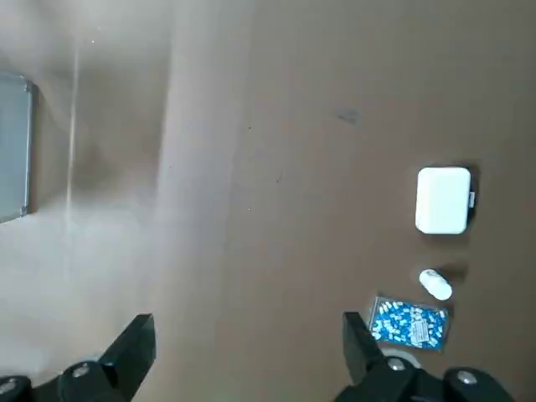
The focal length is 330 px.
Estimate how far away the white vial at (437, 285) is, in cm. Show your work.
True size ≈ 6.1 cm
Opposite edges: (423, 270), (448, 298)
Apparent size = sqrt((448 - 423)^2 + (298 - 270)^2) = 38 px
Distance from the camera = focal length * true size / apparent size = 330 * 6.1 / 38 = 53.0 cm
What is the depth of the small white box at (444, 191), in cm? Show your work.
True size ≈ 10.7 cm
Opposite edges: (442, 232), (446, 166)
Apparent size = sqrt((446 - 442)^2 + (232 - 166)^2) = 66 px
Distance from the camera = focal length * true size / apparent size = 330 * 10.7 / 66 = 53.5 cm
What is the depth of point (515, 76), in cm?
50.9
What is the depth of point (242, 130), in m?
0.550
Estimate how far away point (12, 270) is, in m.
0.625
